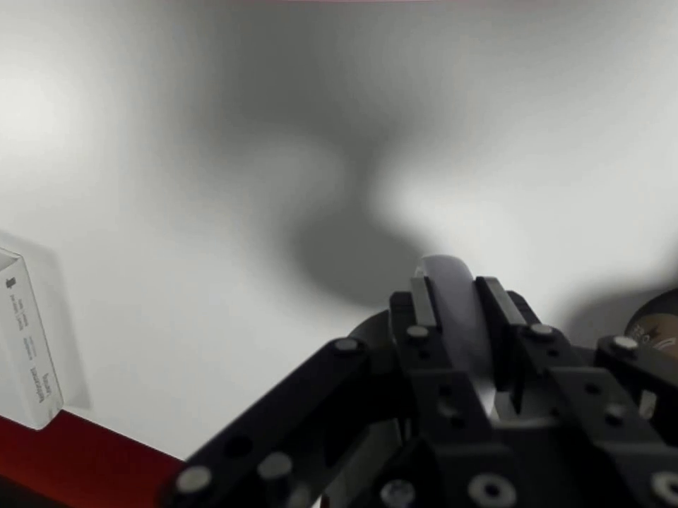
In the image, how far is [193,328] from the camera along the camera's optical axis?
437 millimetres

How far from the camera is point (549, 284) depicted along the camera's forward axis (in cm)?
29.9

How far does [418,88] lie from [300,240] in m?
0.14

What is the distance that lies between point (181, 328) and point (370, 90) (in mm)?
283

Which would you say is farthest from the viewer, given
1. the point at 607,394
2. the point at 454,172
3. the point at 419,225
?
the point at 419,225

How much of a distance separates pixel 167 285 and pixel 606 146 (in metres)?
0.34

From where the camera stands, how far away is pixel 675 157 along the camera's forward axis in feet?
0.78

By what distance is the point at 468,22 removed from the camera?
0.24m

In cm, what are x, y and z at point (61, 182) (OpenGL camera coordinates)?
(-21.8, 5.6, -39.1)

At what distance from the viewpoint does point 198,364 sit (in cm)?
46.5

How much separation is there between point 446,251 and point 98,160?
10.30 inches

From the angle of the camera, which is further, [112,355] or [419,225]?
[112,355]

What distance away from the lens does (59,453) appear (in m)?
0.71

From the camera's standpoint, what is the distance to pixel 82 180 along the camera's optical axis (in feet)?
1.25

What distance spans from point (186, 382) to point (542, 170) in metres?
0.39

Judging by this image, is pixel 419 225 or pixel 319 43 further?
pixel 419 225

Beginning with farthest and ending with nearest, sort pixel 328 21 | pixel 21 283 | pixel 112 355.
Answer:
pixel 112 355 → pixel 21 283 → pixel 328 21

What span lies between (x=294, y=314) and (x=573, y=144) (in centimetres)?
23.4

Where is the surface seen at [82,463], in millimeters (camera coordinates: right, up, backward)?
(-362, -297, -703)

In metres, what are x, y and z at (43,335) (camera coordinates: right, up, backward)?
(-0.306, -0.085, -0.517)

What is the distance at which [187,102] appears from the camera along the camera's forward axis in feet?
1.03

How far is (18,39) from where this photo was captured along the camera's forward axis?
1.083 feet

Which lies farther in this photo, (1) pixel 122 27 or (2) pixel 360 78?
(1) pixel 122 27
